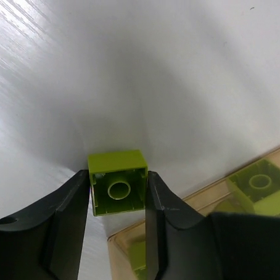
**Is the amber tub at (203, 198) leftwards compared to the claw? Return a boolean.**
False

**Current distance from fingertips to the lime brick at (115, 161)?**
0.015 metres

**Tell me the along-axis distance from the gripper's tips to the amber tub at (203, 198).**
0.005 metres

